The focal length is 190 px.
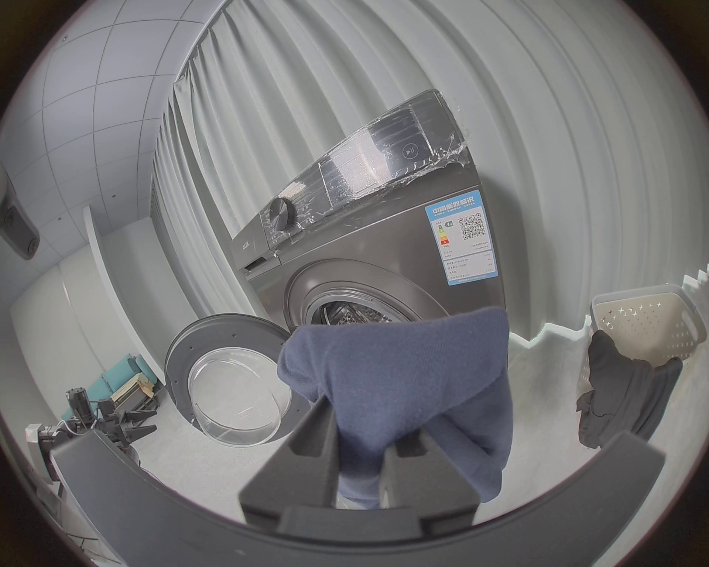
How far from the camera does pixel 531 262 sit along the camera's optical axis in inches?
21.87

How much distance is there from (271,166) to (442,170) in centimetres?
107.9

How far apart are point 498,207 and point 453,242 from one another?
1.876ft

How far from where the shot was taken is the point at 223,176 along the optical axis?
3.641 feet

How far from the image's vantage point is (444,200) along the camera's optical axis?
0.203 metres

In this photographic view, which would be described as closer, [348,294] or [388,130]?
[388,130]

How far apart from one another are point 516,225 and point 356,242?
642 mm

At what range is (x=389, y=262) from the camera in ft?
0.918

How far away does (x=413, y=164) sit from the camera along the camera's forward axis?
19.2 cm

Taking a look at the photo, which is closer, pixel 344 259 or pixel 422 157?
pixel 422 157

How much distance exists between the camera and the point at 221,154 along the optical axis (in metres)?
1.039

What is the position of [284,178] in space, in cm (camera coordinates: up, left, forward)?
(56.7, 38.6, 92.3)

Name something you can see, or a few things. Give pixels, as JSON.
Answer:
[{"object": "dark garment", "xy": [629, 391]}]

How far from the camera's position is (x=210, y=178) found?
1.161m

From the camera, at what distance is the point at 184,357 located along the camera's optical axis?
0.385m

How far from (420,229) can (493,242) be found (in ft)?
0.304

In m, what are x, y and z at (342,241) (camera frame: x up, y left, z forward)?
(0.065, 0.021, 0.299)

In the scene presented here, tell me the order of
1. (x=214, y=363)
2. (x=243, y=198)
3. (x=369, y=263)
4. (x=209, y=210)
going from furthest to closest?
(x=209, y=210), (x=243, y=198), (x=214, y=363), (x=369, y=263)
